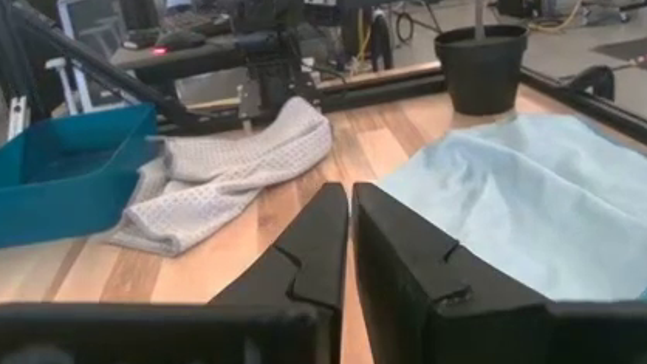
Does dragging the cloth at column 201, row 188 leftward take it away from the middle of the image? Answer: Yes.
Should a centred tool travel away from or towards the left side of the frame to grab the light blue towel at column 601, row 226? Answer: Away from.
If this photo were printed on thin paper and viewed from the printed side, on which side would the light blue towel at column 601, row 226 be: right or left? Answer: Right.
